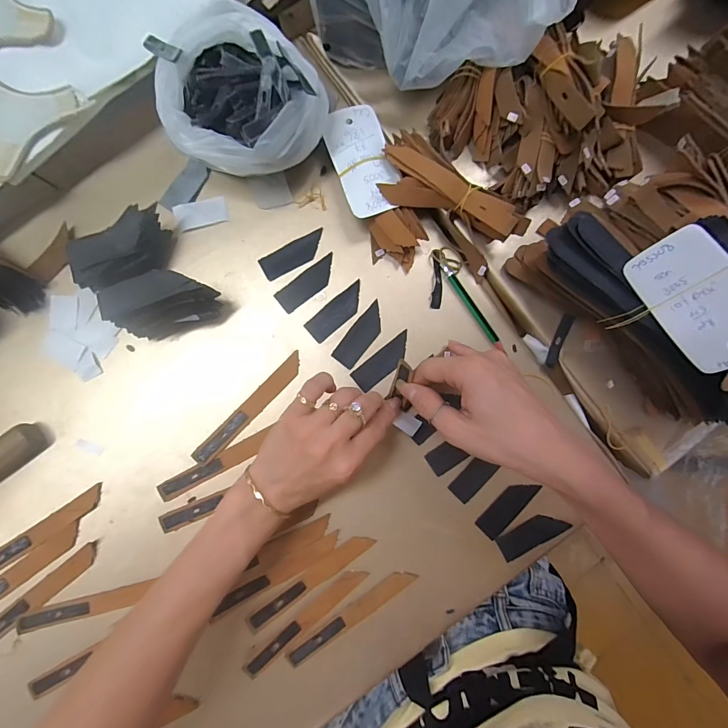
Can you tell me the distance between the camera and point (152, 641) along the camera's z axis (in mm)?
235

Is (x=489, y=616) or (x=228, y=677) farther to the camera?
(x=489, y=616)

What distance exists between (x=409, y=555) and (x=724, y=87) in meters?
0.49

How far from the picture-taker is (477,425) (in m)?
0.25

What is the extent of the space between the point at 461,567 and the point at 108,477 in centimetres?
32.1

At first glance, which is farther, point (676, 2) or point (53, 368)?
point (676, 2)

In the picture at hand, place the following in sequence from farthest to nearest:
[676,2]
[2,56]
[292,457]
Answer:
[676,2] → [2,56] → [292,457]

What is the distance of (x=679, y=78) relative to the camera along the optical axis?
0.32 metres

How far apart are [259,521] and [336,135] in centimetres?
33.0

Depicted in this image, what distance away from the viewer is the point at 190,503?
0.32 meters

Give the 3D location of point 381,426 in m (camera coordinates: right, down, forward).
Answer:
(0.014, 0.049, 0.284)

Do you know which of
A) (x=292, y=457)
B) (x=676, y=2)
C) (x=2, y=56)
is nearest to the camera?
(x=292, y=457)

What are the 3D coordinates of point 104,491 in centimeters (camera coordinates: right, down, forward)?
(-22.6, 11.1, 32.2)

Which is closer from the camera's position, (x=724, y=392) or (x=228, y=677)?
(x=724, y=392)

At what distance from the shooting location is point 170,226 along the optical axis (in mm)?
341

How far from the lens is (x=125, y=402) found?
33.2 cm

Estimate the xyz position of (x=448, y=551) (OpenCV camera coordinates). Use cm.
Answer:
(7.5, 16.7, 32.2)

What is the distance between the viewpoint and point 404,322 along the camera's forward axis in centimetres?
34.1

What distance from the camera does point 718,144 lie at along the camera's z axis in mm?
323

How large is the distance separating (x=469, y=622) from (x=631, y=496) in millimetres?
220

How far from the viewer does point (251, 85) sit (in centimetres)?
28.8

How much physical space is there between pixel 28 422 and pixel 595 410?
50.3 cm

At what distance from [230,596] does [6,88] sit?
0.45m
